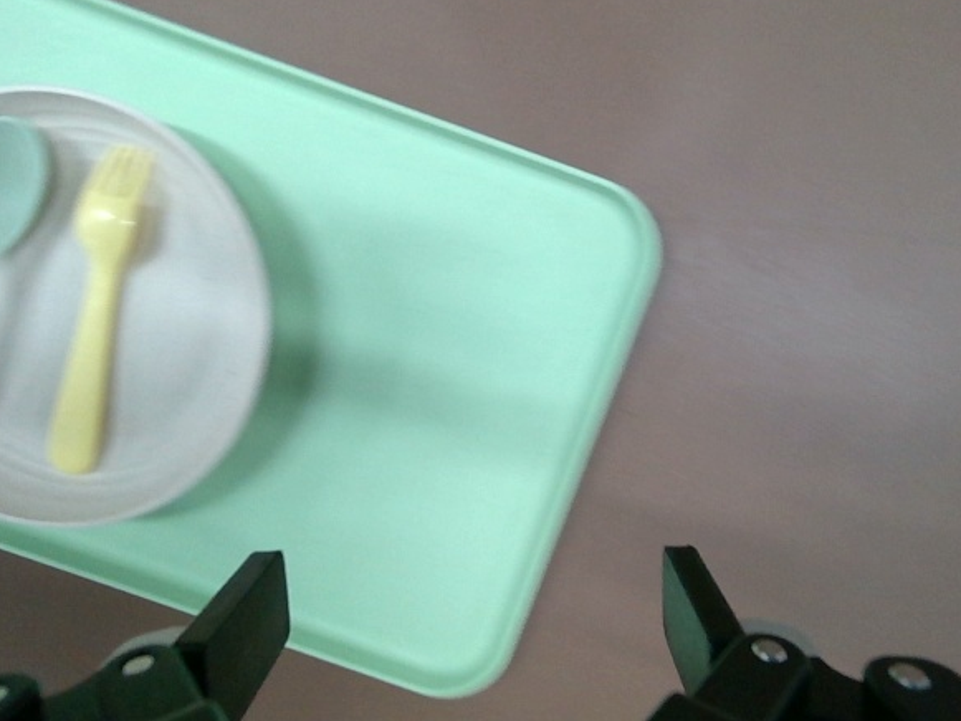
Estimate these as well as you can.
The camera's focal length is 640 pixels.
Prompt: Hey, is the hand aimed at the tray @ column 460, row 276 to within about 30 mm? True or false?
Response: false

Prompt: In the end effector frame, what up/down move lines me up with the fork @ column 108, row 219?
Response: 94 mm up

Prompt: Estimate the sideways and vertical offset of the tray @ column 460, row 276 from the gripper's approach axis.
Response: 15 mm left and 67 mm up

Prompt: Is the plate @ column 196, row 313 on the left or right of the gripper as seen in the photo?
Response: left

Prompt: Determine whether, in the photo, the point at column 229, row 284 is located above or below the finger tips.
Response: above

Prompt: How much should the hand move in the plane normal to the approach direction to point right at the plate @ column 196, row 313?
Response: 142 mm left and 50 mm up

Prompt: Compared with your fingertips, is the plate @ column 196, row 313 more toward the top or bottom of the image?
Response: top

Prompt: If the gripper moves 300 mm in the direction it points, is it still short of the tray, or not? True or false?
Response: false

